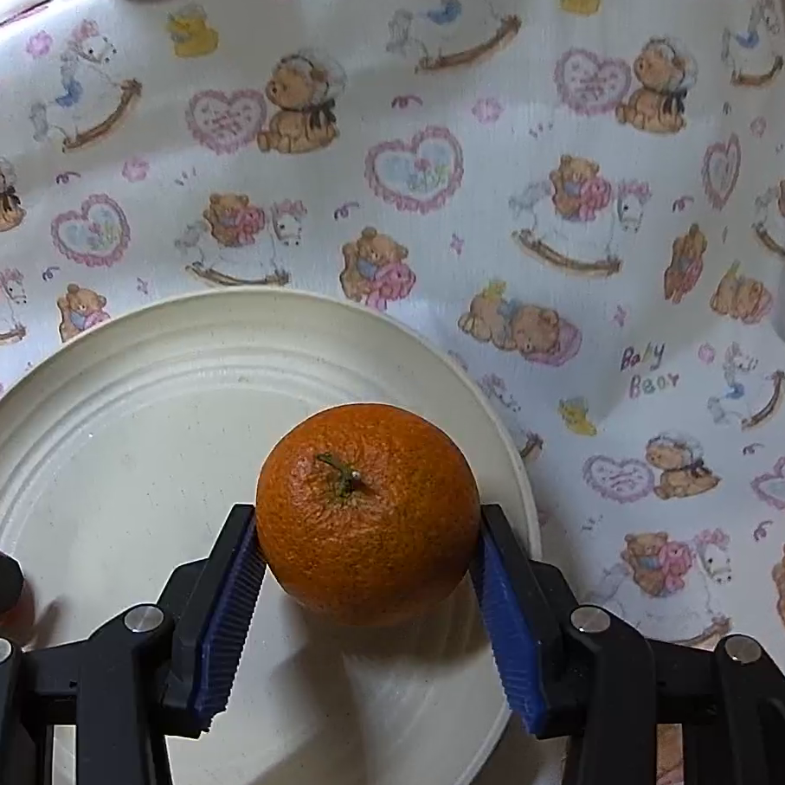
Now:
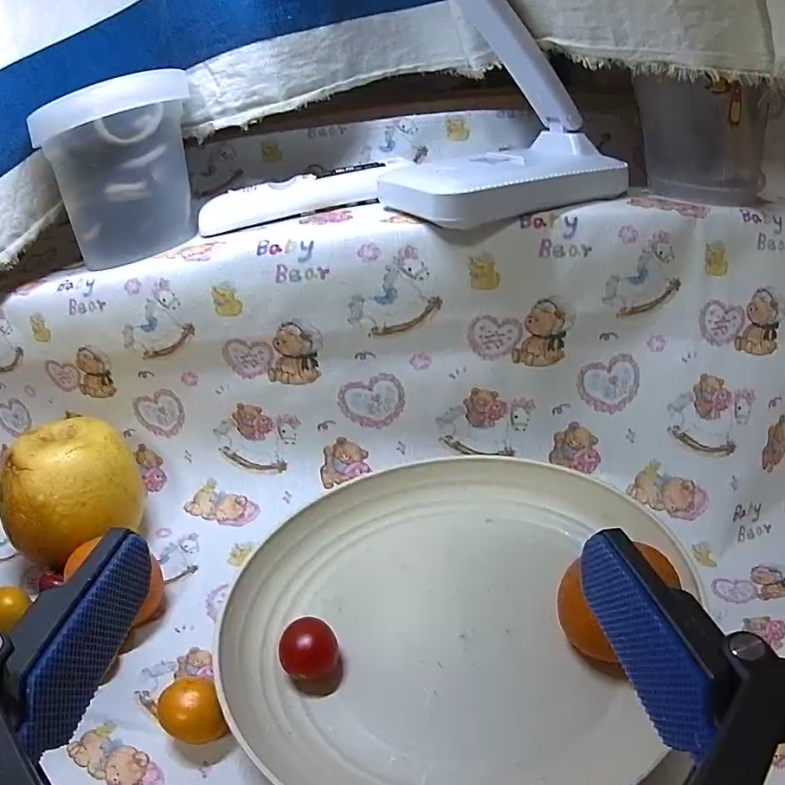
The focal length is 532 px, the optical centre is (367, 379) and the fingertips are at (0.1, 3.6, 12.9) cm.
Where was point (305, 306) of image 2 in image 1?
out of view
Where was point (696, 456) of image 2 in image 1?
[559, 275]
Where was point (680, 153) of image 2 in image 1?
out of view
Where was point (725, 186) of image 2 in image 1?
out of view
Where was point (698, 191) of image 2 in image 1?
out of view
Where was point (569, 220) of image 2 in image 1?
out of view
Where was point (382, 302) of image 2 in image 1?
[66, 103]
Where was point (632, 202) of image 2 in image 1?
out of view
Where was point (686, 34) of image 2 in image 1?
out of view
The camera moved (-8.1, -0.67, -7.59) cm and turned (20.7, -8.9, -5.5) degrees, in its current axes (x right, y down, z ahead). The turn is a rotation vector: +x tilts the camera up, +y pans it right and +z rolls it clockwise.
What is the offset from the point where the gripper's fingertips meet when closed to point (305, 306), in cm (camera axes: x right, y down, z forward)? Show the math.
Match in image 1: out of view, so can't triangulate
Depth ≈ 26.9 cm
Right of the camera = (x - centre x) * depth / focal length = (305 - 367) * 26.9 / 532 = -3.1 cm
Down from the camera = (y - centre y) * depth / focal length = (306 - 379) * 26.9 / 532 = -3.7 cm
Offset = (right, down, depth) - fingertips = (-3.1, -3.7, 26.9) - (0.1, 3.6, 12.9) = (-3.2, -7.3, 14.0) cm
Between the fingers? no
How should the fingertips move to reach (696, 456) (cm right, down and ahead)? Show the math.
Match in image 1: (559, 275)
Lens distortion: too large to triangulate
Depth ≈ 25.3 cm
Right of the camera ≈ 18.3 cm
Down from the camera ≈ 4.3 cm
Offset = (right, down, depth) - fingertips = (18.3, 4.3, 25.3) - (0.1, 3.6, 12.9) = (18.2, 0.7, 12.4) cm
Between the fingers? no
